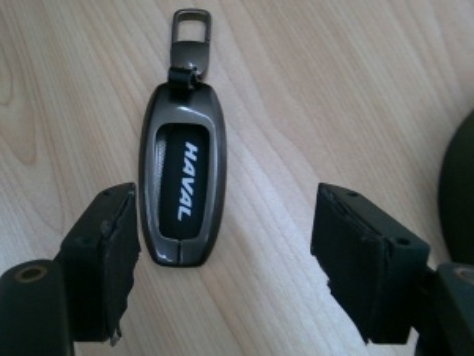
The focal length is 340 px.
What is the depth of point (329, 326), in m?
0.162
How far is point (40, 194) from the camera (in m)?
0.175
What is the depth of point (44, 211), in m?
0.173
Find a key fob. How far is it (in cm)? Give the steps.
Pixel: (183, 139)
Edges: (142, 137), (224, 137)
Apparent span = 224 − 142 = 82 px
Actual span ≈ 3.9 cm
Depth = focal length × actual span / apparent span = 340 × 3.9 / 82 = 16.2 cm
